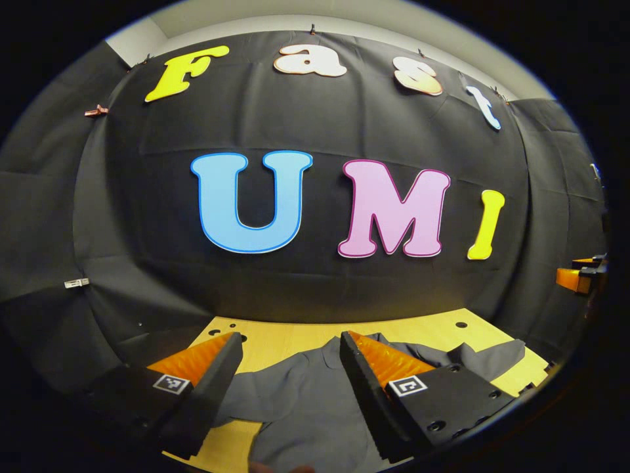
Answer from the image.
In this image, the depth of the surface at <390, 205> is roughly 56.8 cm.
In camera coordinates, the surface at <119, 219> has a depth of 47.8 cm.
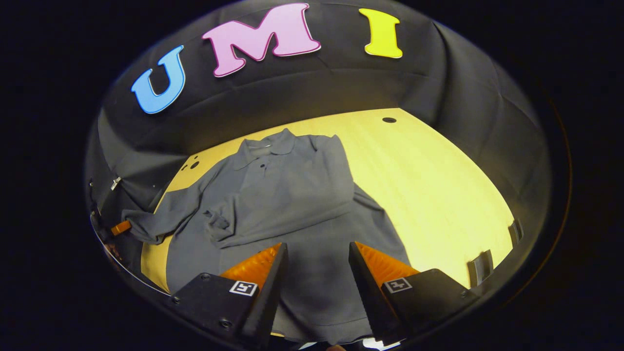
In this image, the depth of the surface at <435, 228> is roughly 19.4 cm.
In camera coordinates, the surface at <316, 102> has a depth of 53.9 cm.
